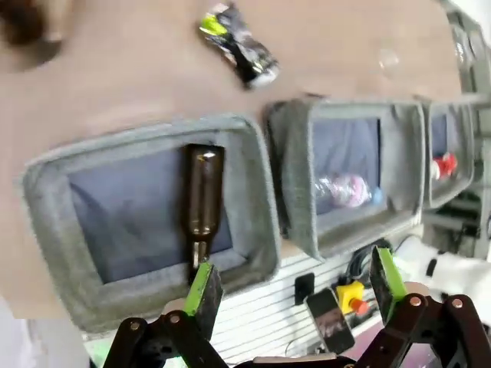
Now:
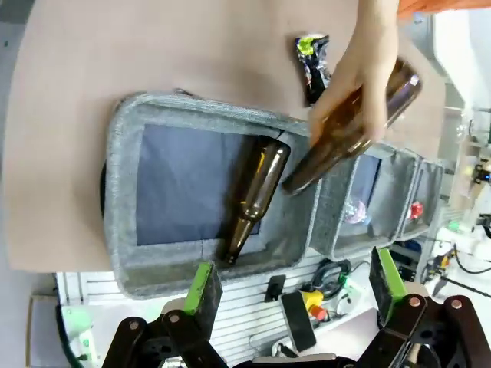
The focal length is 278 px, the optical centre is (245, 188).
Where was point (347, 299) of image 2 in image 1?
hidden
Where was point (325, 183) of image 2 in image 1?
[288, 173]
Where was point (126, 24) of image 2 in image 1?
[29, 91]
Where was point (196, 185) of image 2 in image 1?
[139, 215]
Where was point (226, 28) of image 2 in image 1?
[121, 49]
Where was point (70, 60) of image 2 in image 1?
out of view
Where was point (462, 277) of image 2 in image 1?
out of view
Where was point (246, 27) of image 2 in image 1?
[143, 37]
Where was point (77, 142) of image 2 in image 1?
[24, 207]
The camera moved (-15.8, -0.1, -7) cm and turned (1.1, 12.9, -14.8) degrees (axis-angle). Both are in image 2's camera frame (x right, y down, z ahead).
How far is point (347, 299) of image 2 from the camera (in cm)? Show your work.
Match in image 1: hidden, so can't triangulate
Estimated depth ≈ 91.4 cm
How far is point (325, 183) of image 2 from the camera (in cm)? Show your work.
Match in image 1: (288, 173)
Lens distortion: small
With the camera's turn undone = (288, 173) rotated by (-1.1, -12.9, 14.8) degrees = (227, 182)
Parallax in x = 227 − 325 = -98 px
Pixels from centre = 227 − 245 = -18 px
Depth = (focal length × move right − pixels from centre × move ahead) ÷ parallax = (278 × (-15.8) − (-18) × (-7)) ÷ (-98) = (-4392.4 − 126) ÷ (-98) = -4518.4 ÷ (-98) = 46.1 cm
